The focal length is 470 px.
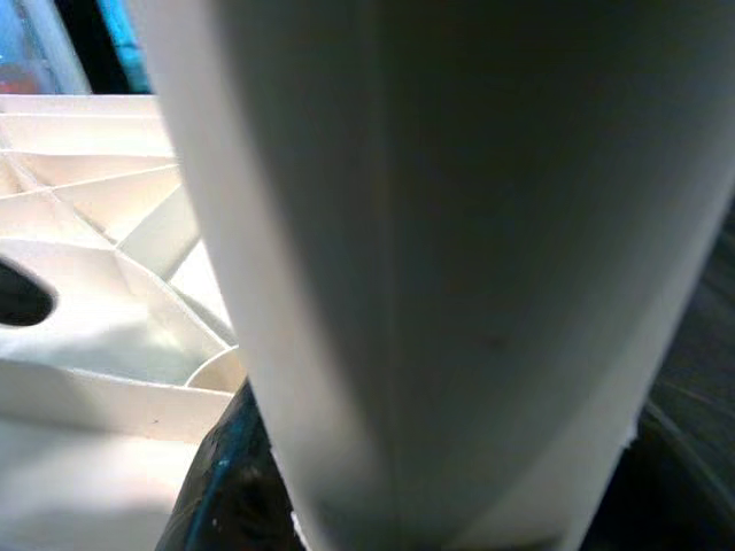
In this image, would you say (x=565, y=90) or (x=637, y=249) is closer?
(x=565, y=90)

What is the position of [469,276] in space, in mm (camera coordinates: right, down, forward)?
(11, 1, 49)

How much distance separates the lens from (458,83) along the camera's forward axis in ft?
0.14

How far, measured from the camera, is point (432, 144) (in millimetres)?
44

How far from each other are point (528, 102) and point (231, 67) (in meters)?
0.03

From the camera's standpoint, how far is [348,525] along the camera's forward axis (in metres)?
0.06

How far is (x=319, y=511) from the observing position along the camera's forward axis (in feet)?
0.21

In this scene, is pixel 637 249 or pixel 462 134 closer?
pixel 462 134

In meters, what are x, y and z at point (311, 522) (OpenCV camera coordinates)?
(-0.008, 0.036, 0.065)

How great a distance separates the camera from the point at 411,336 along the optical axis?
52 mm

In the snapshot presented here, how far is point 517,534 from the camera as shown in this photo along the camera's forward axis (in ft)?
0.20

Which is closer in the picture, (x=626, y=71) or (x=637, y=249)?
(x=626, y=71)

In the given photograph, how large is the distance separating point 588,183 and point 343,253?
28 millimetres

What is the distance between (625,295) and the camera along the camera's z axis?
0.225 feet

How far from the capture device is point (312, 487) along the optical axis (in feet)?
0.20

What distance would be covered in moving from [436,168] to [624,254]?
0.04 metres

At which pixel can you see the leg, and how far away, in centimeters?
[438,263], 4.9 centimeters

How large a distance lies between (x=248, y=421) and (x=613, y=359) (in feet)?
0.17
